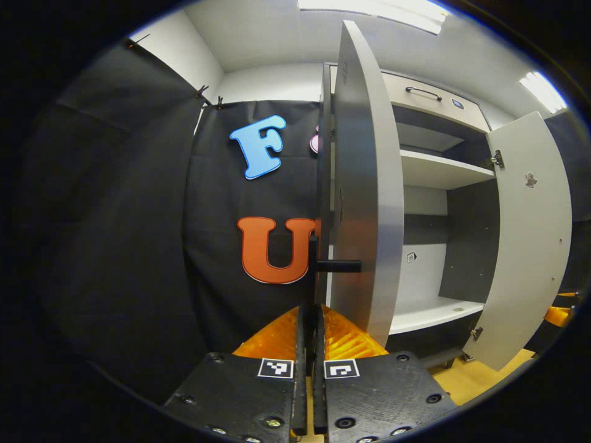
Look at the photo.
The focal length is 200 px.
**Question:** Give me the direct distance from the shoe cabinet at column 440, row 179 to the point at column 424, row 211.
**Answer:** approx 17.0 cm

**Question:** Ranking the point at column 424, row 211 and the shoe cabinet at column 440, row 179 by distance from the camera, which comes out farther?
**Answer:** The more distant is the point at column 424, row 211.

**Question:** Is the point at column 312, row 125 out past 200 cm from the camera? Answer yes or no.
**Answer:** no

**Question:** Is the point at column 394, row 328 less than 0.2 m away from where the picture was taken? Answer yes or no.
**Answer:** no

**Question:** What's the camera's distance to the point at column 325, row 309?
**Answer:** The point at column 325, row 309 sits about 12.5 cm away.

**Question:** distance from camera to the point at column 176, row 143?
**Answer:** Around 58.3 cm.

